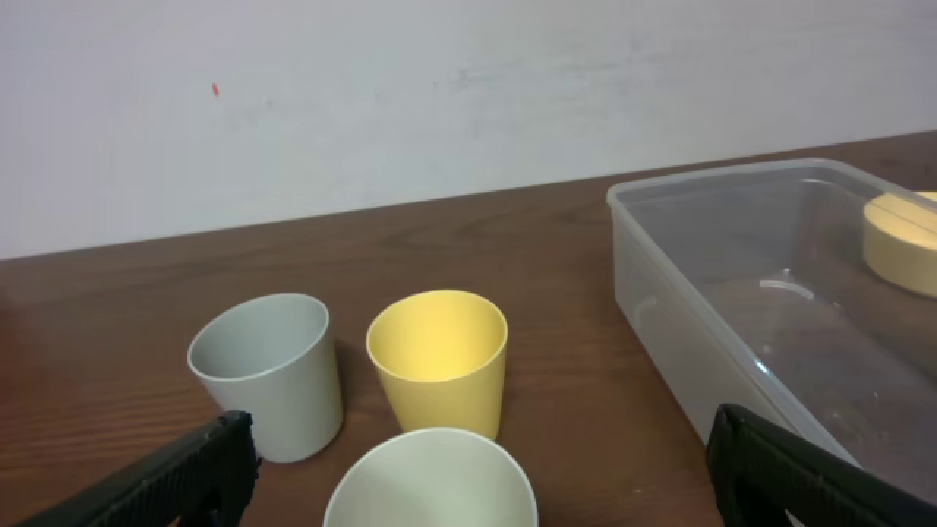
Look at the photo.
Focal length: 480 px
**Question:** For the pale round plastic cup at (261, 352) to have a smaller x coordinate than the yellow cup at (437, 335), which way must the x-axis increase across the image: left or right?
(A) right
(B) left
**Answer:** (A)

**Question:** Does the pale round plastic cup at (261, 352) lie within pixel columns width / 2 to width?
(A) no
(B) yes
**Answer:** (A)

